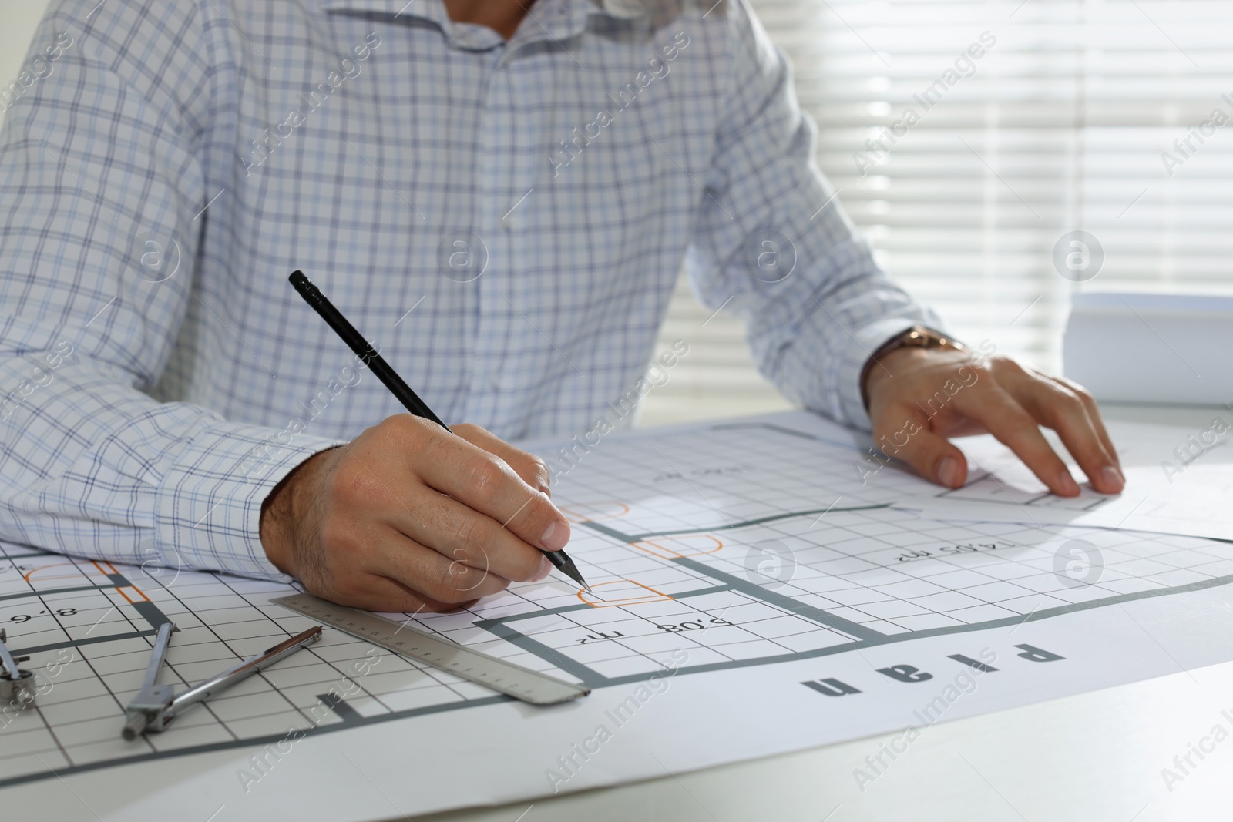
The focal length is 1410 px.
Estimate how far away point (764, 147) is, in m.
1.02
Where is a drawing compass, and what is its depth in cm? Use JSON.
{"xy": [173, 704], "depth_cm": 44.6}
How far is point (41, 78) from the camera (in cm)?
73.9
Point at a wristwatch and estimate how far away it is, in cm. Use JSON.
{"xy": [908, 343], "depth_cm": 86.3}
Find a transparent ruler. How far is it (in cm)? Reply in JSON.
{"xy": [438, 651], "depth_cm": 49.6}
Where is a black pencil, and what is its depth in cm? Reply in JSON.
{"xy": [396, 382], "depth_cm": 59.6}
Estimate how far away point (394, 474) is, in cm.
54.2
